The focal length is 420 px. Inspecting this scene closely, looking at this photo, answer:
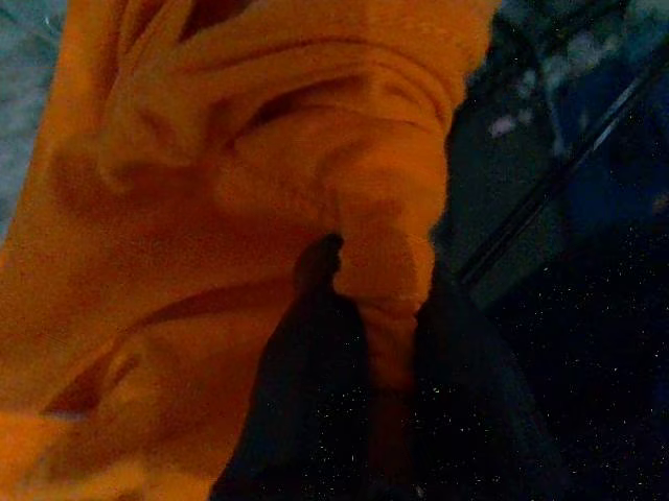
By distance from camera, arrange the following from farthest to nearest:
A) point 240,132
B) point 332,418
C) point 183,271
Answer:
point 183,271 → point 240,132 → point 332,418

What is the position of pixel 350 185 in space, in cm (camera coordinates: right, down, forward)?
(0.3, -0.9, 6.5)

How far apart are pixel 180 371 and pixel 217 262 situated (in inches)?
1.09

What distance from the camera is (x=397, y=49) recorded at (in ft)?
0.22

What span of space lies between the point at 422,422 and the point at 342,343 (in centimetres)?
1.6

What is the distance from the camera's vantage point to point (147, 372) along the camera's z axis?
0.10 meters

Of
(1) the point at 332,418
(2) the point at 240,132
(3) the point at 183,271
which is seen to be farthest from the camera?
(3) the point at 183,271

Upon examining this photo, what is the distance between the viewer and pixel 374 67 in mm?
66

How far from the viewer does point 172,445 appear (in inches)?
3.84

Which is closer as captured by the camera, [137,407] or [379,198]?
[379,198]

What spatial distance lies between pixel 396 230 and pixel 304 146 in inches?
0.83

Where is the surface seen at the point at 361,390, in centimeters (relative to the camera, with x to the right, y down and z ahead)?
(0.4, 2.1, 5.9)

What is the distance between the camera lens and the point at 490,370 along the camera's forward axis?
59mm

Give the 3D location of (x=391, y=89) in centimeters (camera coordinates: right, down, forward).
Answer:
(0.9, -2.5, 6.7)

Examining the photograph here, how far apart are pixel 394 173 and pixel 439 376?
30 mm

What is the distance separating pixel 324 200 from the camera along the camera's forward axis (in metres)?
0.07

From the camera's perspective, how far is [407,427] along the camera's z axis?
0.06 meters

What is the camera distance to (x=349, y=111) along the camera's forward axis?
6.8cm

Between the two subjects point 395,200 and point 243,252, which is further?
point 243,252

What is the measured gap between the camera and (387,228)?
0.207 feet

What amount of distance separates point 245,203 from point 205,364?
1.61 inches

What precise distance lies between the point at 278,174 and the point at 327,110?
0.61 inches
